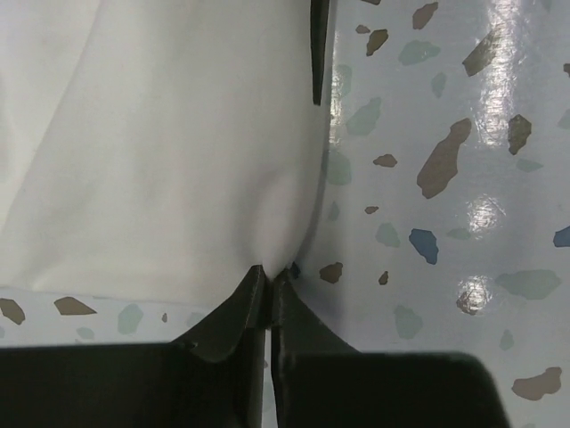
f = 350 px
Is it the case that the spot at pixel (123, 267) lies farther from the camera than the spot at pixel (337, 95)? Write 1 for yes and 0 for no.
1

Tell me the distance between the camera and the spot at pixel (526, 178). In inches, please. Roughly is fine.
5

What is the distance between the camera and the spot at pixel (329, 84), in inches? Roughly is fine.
5

